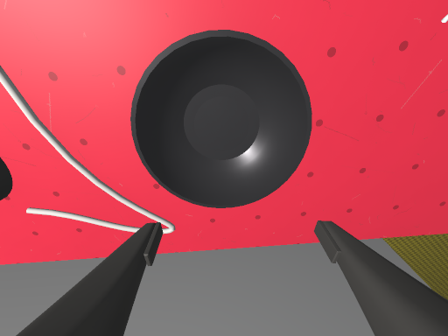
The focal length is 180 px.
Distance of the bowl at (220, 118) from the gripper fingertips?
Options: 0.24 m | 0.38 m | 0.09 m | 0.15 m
0.09 m
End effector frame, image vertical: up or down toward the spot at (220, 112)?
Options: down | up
up
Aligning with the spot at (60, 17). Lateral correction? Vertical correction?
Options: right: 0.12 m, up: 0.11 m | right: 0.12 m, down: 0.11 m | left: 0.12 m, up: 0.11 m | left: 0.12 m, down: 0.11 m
left: 0.12 m, up: 0.11 m
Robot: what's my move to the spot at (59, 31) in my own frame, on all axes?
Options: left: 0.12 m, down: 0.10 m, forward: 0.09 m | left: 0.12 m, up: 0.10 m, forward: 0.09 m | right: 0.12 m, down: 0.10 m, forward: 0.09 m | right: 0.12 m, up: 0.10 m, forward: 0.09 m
left: 0.12 m, up: 0.10 m, forward: 0.09 m
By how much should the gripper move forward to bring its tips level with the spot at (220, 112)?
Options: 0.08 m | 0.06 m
0.08 m
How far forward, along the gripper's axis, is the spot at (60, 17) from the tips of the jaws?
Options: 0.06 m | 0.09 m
0.09 m
